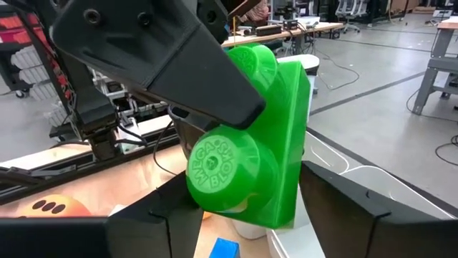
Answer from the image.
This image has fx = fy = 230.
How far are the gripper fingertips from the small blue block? 9.4 in
